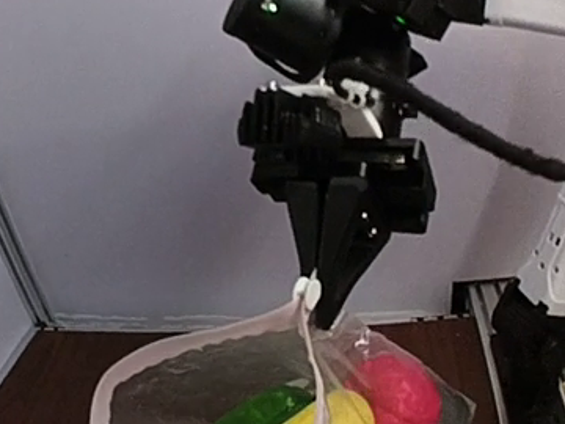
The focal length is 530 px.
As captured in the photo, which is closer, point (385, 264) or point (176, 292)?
point (385, 264)

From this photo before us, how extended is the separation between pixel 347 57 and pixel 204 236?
48.6cm

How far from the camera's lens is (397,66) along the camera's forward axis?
0.33 metres

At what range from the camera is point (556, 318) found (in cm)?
47.1

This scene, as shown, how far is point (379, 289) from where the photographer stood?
781 mm

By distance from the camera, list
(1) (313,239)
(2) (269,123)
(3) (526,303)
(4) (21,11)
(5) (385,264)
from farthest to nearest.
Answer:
(5) (385,264) → (4) (21,11) → (3) (526,303) → (1) (313,239) → (2) (269,123)

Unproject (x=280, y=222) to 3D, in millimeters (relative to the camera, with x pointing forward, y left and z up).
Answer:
(740, 3, -14)

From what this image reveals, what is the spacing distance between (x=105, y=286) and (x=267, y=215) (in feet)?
1.01

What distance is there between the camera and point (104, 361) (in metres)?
0.73

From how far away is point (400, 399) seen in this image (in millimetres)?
334

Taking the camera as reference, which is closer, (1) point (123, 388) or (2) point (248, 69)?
(1) point (123, 388)

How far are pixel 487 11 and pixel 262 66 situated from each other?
35.9cm

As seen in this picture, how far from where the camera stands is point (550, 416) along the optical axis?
52.2cm

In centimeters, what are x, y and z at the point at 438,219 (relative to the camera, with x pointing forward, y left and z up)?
(71.6, -21.8, -1.1)

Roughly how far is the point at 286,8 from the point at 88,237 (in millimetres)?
606

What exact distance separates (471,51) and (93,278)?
26.24 inches

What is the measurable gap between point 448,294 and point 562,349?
0.941 ft

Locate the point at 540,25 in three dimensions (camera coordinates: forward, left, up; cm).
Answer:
(34.2, -19.3, 13.3)

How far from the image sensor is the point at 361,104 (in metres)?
0.30

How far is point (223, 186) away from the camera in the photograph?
2.377 feet

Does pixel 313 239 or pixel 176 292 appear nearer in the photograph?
pixel 313 239

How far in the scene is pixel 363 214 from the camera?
0.907ft

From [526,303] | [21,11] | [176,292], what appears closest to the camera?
[526,303]
